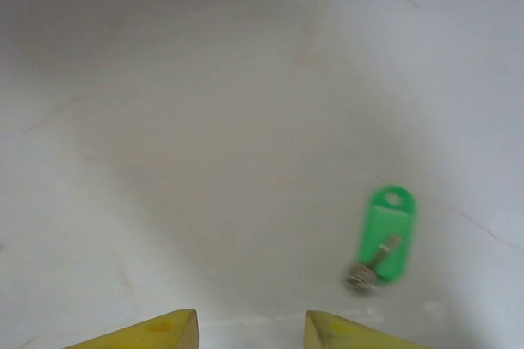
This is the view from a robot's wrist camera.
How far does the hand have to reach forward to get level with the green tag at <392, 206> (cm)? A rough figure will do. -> 8 cm.
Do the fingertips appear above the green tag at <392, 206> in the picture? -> No.
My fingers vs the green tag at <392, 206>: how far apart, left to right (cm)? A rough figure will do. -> Right: 7 cm.
